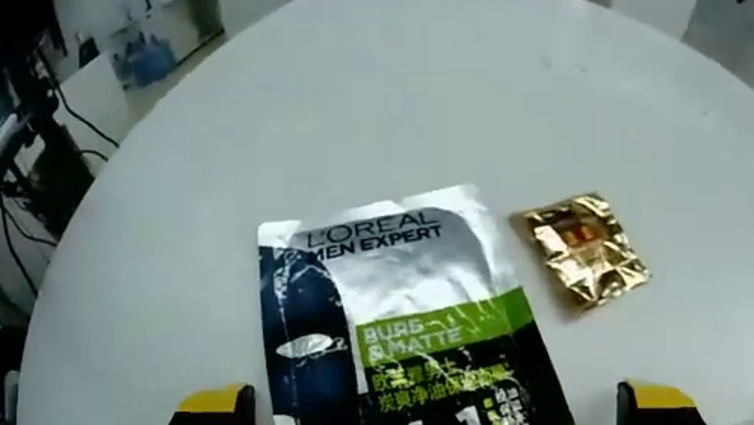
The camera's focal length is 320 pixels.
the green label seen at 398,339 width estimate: 0.7 in.
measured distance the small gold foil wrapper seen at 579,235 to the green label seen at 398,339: 4.2 in.
